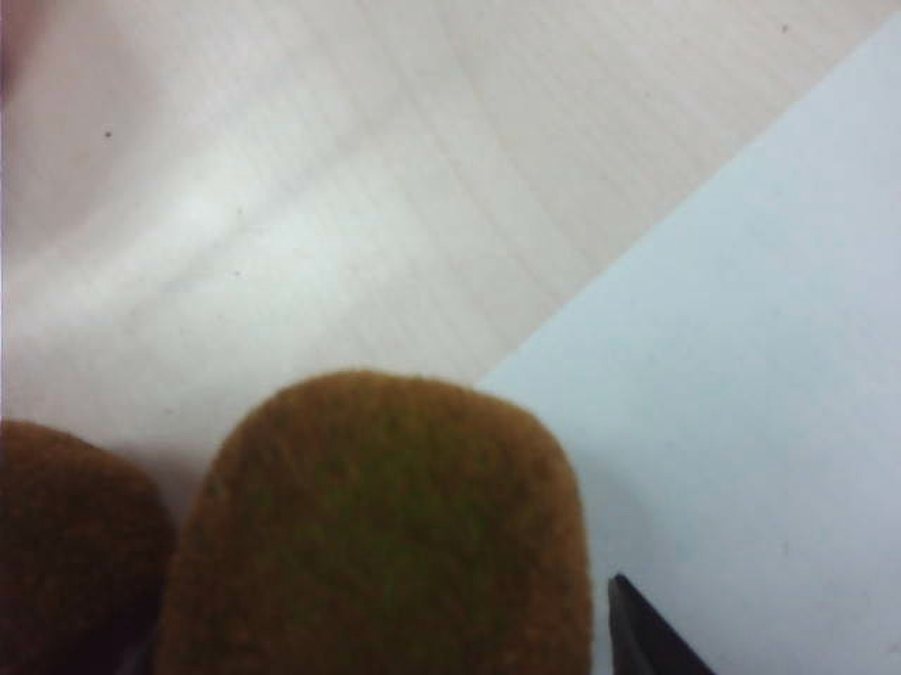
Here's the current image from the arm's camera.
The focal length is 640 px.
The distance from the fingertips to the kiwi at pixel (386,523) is 2.5 cm.
